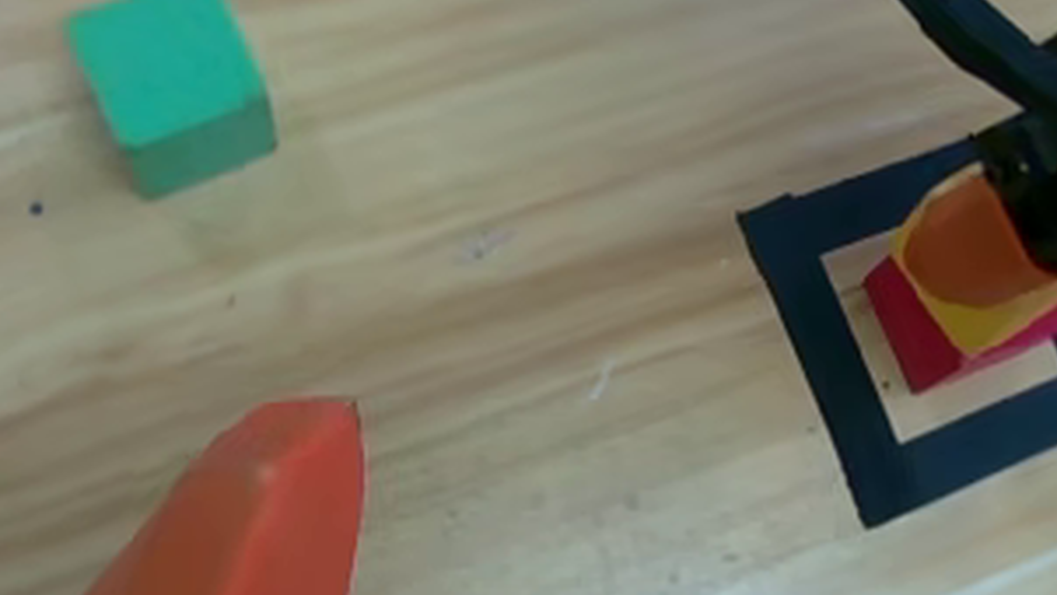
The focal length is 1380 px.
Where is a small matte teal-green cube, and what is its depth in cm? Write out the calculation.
Position in the image: (169, 64)
Edge pixels: (102, 114), (247, 51)
Span in pixels = √((247 - 102)² + (114 - 51)²) = 158 px
True span ≈ 3.9 cm
Depth = focal length · true span / span in pixels = 1380 · 3.9 / 158 = 34.1 cm
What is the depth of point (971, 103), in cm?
44.8
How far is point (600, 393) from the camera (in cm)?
40.1
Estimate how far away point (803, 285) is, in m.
0.422
